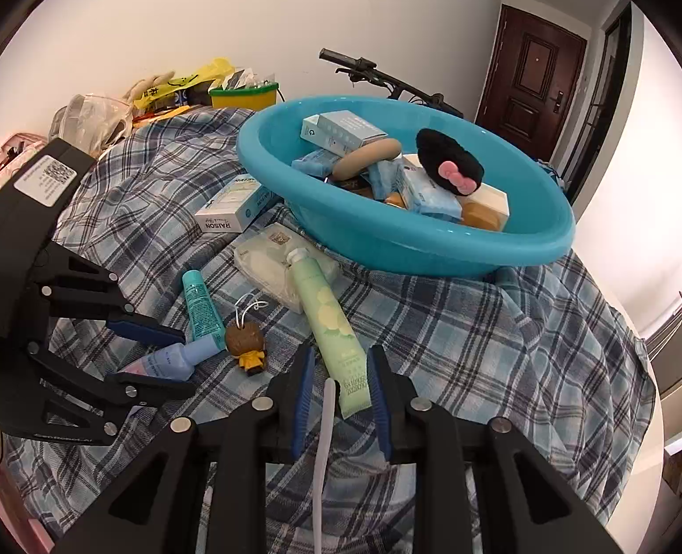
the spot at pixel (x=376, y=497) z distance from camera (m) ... 0.107
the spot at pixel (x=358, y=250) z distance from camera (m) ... 0.197
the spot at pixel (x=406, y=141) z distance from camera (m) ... 0.364
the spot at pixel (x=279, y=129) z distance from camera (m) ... 0.266
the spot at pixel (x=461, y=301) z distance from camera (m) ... 0.188
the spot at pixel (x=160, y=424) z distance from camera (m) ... 0.131
